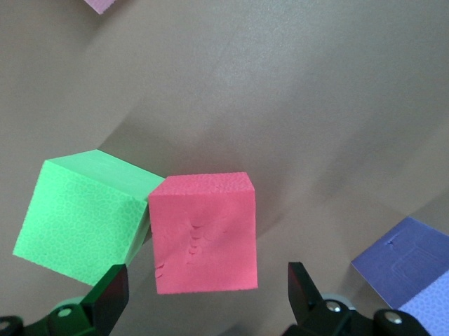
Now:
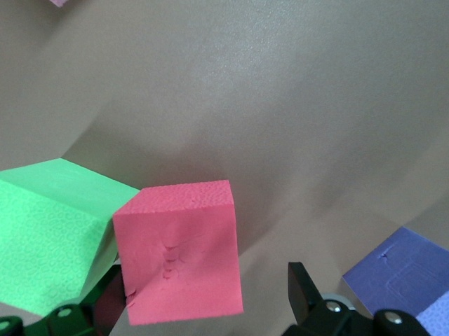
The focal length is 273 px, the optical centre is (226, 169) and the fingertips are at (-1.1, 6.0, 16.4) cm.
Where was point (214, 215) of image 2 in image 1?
[237, 199]
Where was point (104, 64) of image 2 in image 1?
[138, 64]
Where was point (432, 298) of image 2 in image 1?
[433, 277]
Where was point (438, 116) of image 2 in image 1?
[442, 114]
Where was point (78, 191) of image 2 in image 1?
[118, 177]
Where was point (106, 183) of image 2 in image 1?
[139, 172]
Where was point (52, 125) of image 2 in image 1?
[91, 120]
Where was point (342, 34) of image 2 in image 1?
[354, 38]
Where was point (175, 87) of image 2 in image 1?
[201, 86]
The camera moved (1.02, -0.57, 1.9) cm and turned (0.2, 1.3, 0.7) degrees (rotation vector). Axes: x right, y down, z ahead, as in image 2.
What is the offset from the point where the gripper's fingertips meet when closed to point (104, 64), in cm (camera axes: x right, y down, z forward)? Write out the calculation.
In image 1: (138, 64)
Lens distortion: small
Corrected for the turn = (138, 64) rotated by (-0.2, -1.3, -0.7) degrees = (130, 65)
Disparity in x = 130 - 104 = 26 px
Pixels from centre = 130 - 226 = -96 px
Depth = (focal length * move right - pixels from centre * move ahead) / disparity = (273 * 1.02 - (-96) * 1.9) / 26 = (278.46 - (-182.4)) / 26 = 460.86 / 26 = 17.7 cm
Right of the camera = (x - centre x) * depth / focal length = (104 - 226) * 17.7 / 273 = -7.9 cm
Down from the camera = (y - centre y) * depth / focal length = (64 - 169) * 17.7 / 273 = -6.8 cm
Offset = (right, down, depth) - fingertips = (-7.9, -6.8, 17.7) - (-1.1, 6.0, 16.4) = (-6.8, -12.8, 1.3) cm
Between the fingers? no
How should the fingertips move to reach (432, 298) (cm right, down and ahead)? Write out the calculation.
In image 1: (433, 277)
Lens distortion: small
Corrected for the turn = (433, 277) rotated by (-0.2, -1.3, -0.7) degrees = (425, 274)
Disparity in y = 274 - 298 = -24 px
Pixels from centre = 274 - 169 = 105 px
Depth = (focal length * move down - pixels from centre * move ahead) / disparity = (273 * (-0.57) - 105 * 1.9) / (-24) = (-155.61 - 199.5) / (-24) = -355.11 / (-24) = 14.8 cm
Right of the camera ~ 11.3 cm
Down from the camera ~ 7.1 cm
Offset = (right, down, depth) - fingertips = (11.3, 7.1, 14.8) - (-1.1, 6.0, 16.4) = (12.4, 1.1, -1.6) cm
Between the fingers? no
